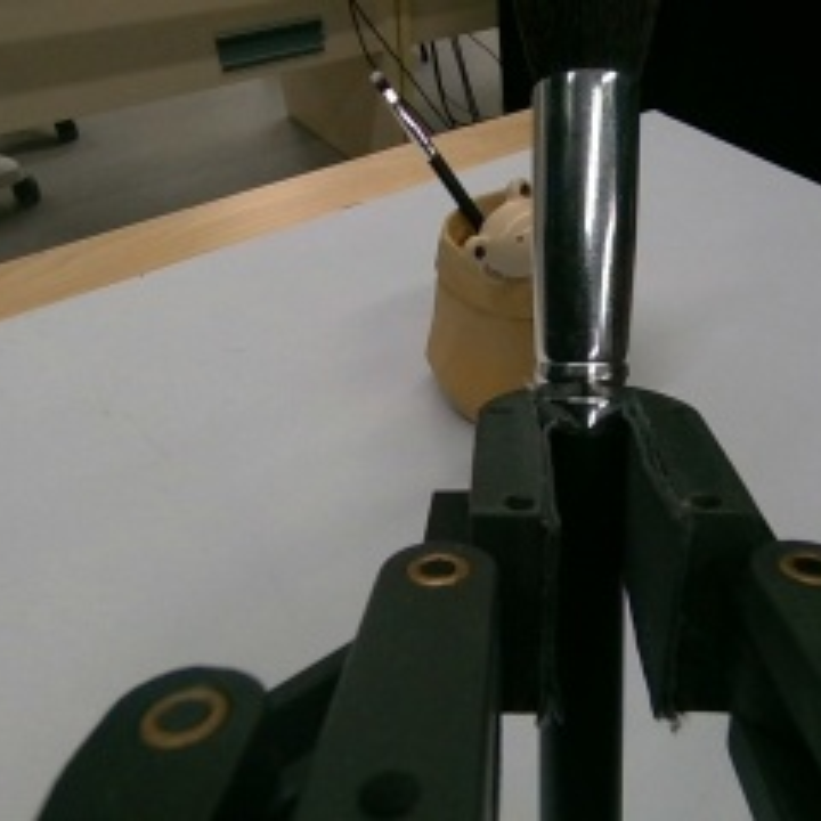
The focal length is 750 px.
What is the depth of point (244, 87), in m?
2.187
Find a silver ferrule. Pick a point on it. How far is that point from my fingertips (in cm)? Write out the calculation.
Where the fingertips would meet: at (570, 458), depth ≈ 11.4 cm
Silver ferrule: at (583, 100), depth ≈ 8.0 cm
Ahead = object depth − fingertip depth = 8.0 − 11.4 = -3.4 cm
Right of the fingertips ≈ -0.1 cm
Down from the fingertips ≈ -4.1 cm
Straight-line distance = √(ahead² + right² + down²) = √((-3.4)² + (-0.1)² + (-4.1)²) = 5.3 cm
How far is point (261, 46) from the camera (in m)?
1.388
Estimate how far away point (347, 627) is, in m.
0.247
